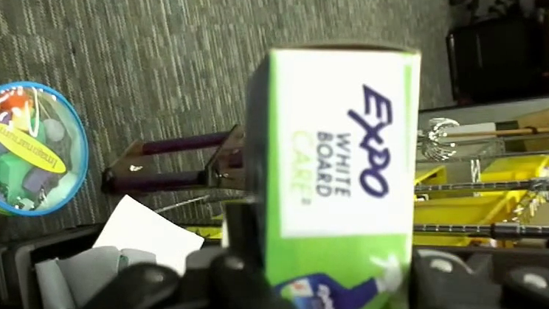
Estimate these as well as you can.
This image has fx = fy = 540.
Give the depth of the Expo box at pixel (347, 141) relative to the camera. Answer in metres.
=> 0.13 m.
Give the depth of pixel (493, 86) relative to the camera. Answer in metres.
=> 5.06 m.
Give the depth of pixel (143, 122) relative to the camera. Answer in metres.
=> 1.94 m.
